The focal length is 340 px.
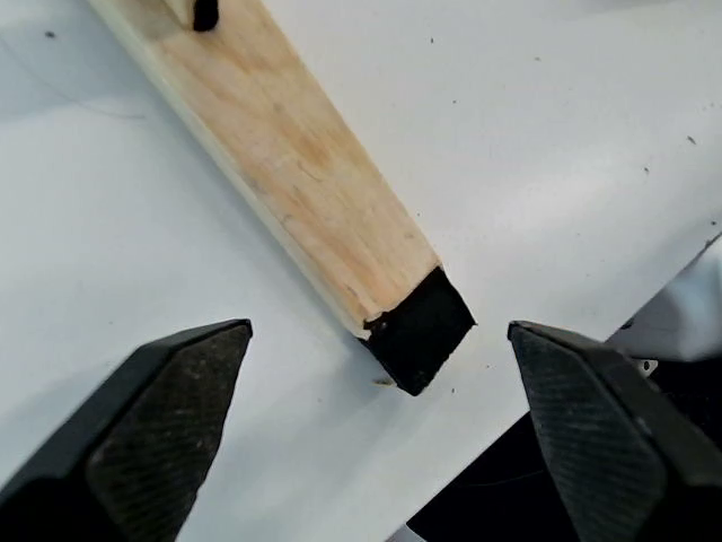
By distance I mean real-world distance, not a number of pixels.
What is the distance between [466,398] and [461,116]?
0.393 ft

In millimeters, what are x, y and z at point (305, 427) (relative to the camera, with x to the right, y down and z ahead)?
(-23, 43, 115)

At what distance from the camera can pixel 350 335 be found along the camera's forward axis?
0.12 meters

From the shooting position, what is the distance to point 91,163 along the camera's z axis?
9.7 cm

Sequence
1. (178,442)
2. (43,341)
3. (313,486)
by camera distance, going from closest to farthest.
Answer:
(178,442) < (43,341) < (313,486)

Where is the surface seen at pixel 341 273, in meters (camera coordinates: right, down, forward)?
(-0.010, -0.008, 0.110)

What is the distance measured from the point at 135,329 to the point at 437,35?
0.16 meters

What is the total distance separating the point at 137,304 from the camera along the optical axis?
9.9 cm

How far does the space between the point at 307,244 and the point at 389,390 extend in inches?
2.43

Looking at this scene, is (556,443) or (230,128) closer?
(556,443)

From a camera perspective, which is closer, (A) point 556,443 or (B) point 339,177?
(A) point 556,443

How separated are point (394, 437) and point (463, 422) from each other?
0.103ft

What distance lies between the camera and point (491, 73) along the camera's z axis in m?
0.16

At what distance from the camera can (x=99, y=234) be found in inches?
3.81

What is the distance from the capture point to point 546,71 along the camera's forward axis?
171mm

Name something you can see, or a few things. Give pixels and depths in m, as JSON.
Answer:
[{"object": "leg", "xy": [282, 169], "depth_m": 0.106}]

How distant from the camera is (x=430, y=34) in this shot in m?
0.14

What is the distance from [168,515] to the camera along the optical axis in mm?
63
